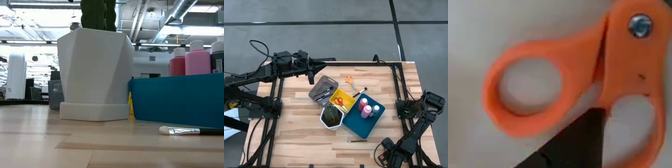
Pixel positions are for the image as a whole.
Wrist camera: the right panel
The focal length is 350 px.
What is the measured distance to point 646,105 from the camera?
0.102 meters

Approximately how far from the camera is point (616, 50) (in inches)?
3.59

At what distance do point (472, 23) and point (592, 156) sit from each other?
4.9cm

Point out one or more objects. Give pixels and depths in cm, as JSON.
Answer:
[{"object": "orange scissors", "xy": [628, 44], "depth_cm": 9.0}]

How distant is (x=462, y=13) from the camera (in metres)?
0.099

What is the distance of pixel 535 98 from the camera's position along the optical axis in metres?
0.108

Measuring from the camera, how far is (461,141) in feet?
0.398

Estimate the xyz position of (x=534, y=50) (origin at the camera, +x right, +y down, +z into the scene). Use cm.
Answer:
(-0.6, -0.9, 9.7)

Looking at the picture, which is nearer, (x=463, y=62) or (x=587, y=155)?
(x=587, y=155)

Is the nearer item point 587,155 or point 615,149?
point 587,155

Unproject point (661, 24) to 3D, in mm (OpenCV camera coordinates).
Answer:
(26, -15, 86)

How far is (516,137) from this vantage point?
0.117m

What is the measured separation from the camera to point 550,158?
0.073 m

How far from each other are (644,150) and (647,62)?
0.104 feet

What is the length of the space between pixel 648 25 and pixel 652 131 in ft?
0.117

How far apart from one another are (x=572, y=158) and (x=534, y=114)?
0.039 metres

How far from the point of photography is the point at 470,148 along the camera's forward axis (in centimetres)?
12.2
